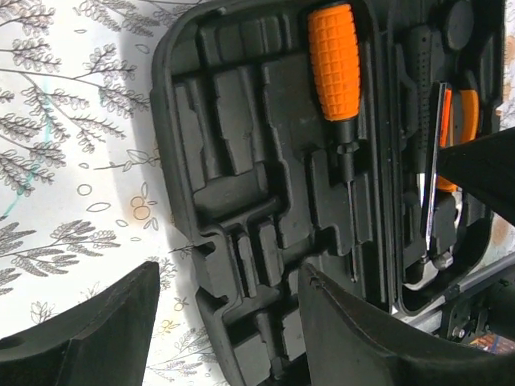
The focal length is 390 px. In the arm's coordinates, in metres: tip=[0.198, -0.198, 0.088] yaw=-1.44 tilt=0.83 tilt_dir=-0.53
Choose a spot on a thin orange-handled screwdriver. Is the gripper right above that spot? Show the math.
Thin orange-handled screwdriver: pixel (330, 25)
Spot straight below the gripper: (148, 224)
Gap right in the picture ≈ 0.097 m
Gap up in the picture ≈ 0.106 m
Picture right, in the arm's axes = (cos(yaw), sin(yaw)) = (cos(-1.44), sin(-1.44)) = (0.130, -0.991)
Picture up, in the arm's axes = (-sin(yaw), cos(yaw)) = (0.991, 0.130)
Move = gap right × picture right + gap up × picture up = 0.097 × (0.130, -0.991) + 0.106 × (0.991, 0.130) = (0.118, -0.082) m
Target = tip + move = (0.198, -0.198) + (0.118, -0.082) = (0.316, -0.280) m
Distance to move = √(0.118² + (-0.082)²) = 0.144 m
Lined up (within 0.02 m)? 0.144 ≥ 0.02, so no
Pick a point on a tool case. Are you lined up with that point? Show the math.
Tool case: pixel (261, 203)
Spot straight below the gripper: (148, 224)
Gap right in the picture ≈ 0.064 m
Gap up in the picture ≈ 0.008 m
Picture right, in the arm's axes = (cos(yaw), sin(yaw)) = (cos(-1.44), sin(-1.44)) = (0.130, -0.991)
Picture up, in the arm's axes = (-sin(yaw), cos(yaw)) = (0.991, 0.130)
Move = gap right × picture right + gap up × picture up = 0.064 × (0.130, -0.991) + 0.008 × (0.991, 0.130) = (0.016, -0.062) m
Target = tip + move = (0.198, -0.198) + (0.016, -0.062) = (0.214, -0.260) m
Distance to move = √(0.016² + (-0.062)²) = 0.064 m
Lined up (within 0.02 m)? 0.064 ≥ 0.02, so no
